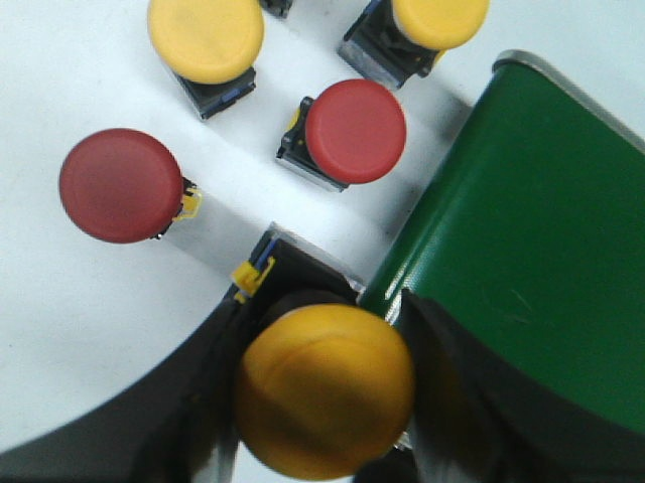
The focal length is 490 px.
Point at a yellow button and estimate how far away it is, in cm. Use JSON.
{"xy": [209, 39], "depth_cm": 16.7}
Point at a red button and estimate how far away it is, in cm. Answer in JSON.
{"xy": [122, 181], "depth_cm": 16.4}
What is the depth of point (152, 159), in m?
0.165
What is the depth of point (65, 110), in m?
0.228
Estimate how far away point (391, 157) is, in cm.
18.3
